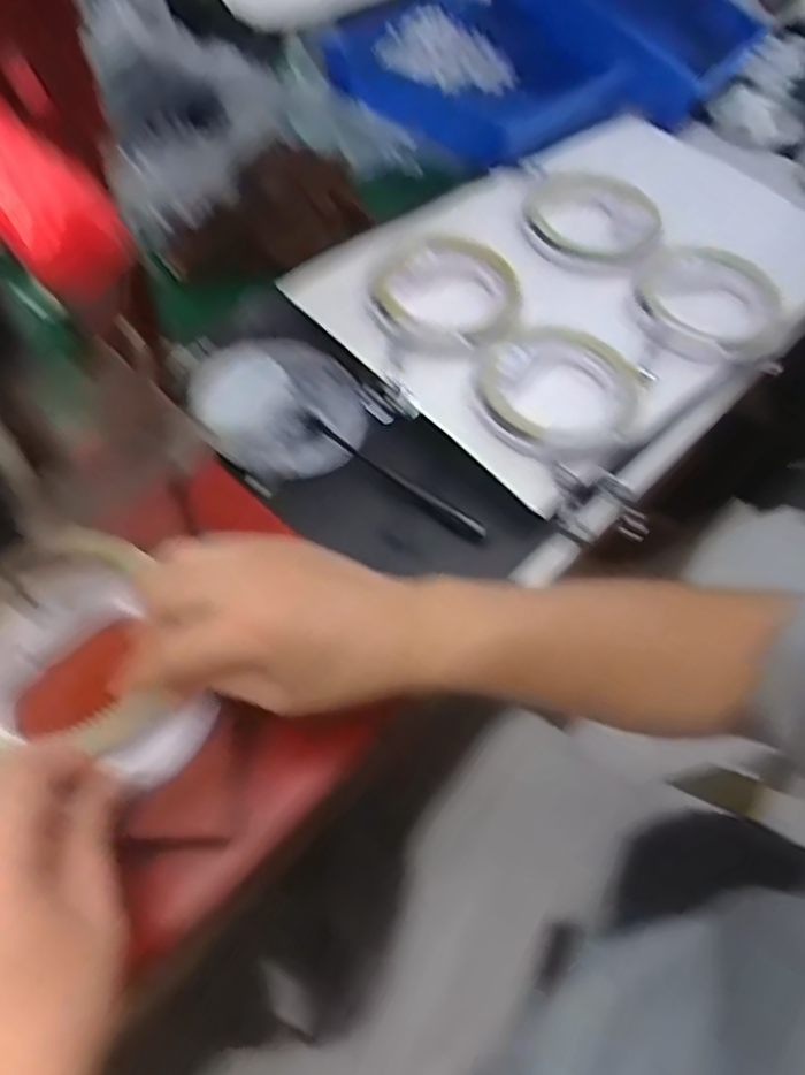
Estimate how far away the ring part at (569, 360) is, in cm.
58.6
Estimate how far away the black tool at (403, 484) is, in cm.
57.2
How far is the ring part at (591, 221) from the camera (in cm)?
72.4
